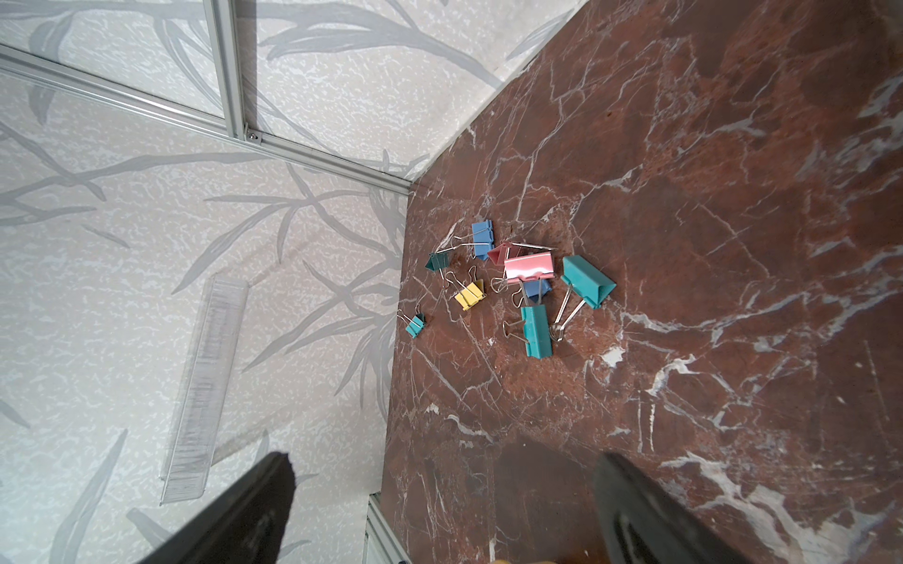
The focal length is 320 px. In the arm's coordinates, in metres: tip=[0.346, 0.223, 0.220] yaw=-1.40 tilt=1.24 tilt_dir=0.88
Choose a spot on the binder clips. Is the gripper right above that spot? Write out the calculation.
Binder clips: at (530, 266)
Where the gripper would land: (762, 437)
Error right in the picture ≈ -0.144 m
Error up in the picture ≈ 0.148 m
Picture right, in the arm's axes = (cos(yaw), sin(yaw)) = (cos(-1.40), sin(-1.40)) = (0.170, -0.985)
Picture up, in the arm's axes = (-sin(yaw), cos(yaw)) = (0.985, 0.170)
Move = error right * picture right + error up * picture up = -0.144 * (0.170, -0.985) + 0.148 * (0.985, 0.170) = (0.121, 0.167) m
Goal = tip + move = (0.346, 0.223) + (0.121, 0.167) = (0.467, 0.390) m
Distance to move = sqrt(0.121^2 + 0.167^2) = 0.206 m
Lined up (within 0.02 m)? 0.206 >= 0.02, so no
